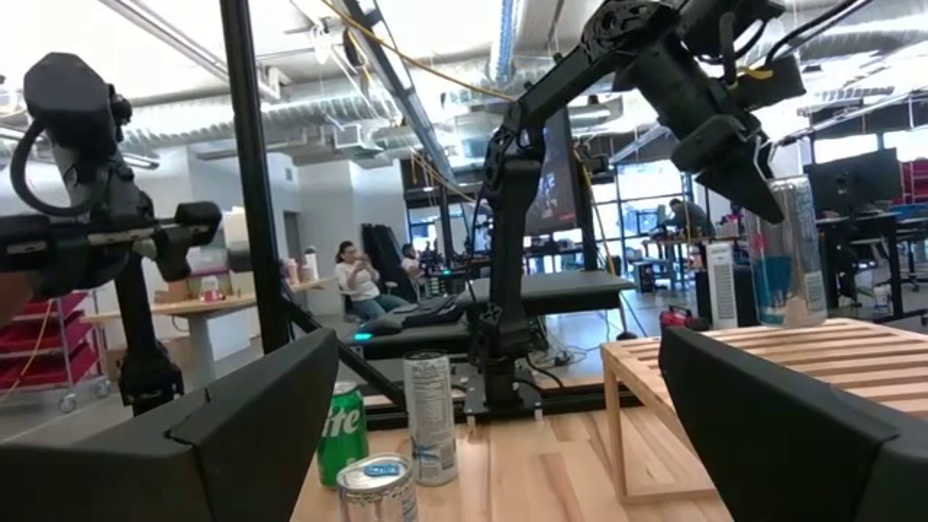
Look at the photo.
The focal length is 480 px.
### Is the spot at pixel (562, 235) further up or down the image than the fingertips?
up

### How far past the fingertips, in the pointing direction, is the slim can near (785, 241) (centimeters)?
about 31 centimeters

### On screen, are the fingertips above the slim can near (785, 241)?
no

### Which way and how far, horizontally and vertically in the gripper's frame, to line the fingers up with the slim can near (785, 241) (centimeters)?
right: 28 centimeters / down: 7 centimeters

